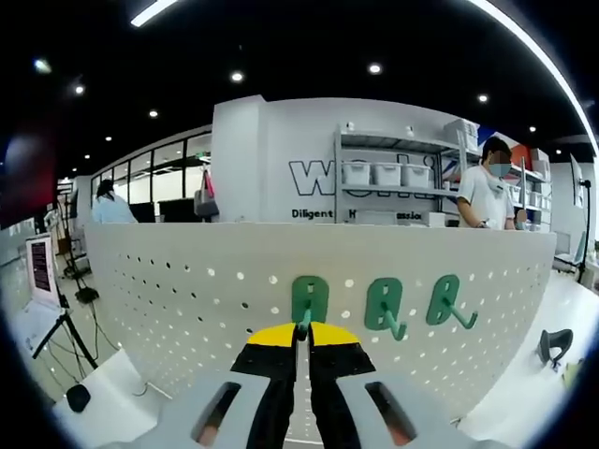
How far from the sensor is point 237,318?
0.474 feet

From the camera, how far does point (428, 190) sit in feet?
5.75

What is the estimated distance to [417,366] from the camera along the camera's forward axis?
0.429 ft

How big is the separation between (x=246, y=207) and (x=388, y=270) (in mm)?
2377

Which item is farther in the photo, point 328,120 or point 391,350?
point 328,120

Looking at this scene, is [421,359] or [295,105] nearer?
[421,359]

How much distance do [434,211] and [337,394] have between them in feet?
9.35

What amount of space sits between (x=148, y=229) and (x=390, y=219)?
214.9 centimetres

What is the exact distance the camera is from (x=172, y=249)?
14.3cm

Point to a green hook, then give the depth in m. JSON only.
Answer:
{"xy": [309, 301], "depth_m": 0.131}

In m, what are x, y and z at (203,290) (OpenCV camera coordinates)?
(-0.082, 0.049, 0.145)

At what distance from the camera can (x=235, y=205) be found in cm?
236.2

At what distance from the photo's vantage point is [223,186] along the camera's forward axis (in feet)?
7.67

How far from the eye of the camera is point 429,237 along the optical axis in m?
0.11

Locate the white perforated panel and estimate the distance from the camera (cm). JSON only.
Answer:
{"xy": [187, 281], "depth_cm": 14.6}

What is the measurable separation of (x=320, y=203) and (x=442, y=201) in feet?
5.54

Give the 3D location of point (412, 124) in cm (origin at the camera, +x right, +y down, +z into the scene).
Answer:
(153.5, -148.9, 216.5)

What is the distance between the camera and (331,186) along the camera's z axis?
242.6cm

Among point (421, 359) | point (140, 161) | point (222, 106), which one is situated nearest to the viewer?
point (421, 359)
